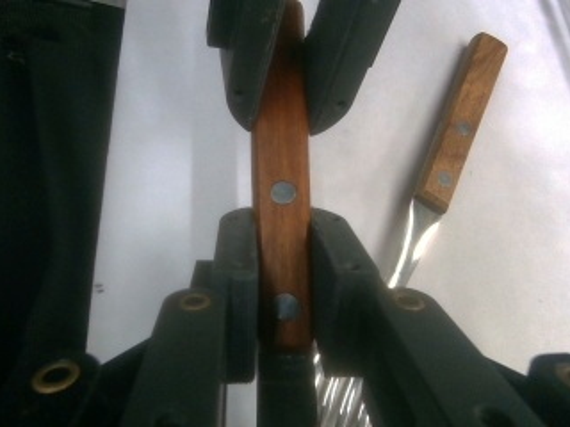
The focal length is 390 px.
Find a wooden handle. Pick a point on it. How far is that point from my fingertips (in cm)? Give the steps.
Where the fingertips would meet: pixel (275, 236), depth ≈ 11.2 cm
Wooden handle: pixel (478, 73), depth ≈ 16.3 cm
Forward = object depth - fingertip depth = 16.3 - 11.2 = 5.1 cm
Right of the fingertips ≈ 9.0 cm
Down from the fingertips ≈ -6.6 cm
Total distance = √(forward² + right² + down²) = √(5.1² + 9.0² + (-6.6)²) = 12.3 cm
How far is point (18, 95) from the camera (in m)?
0.18
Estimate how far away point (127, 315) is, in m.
0.12
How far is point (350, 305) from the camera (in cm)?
6.8
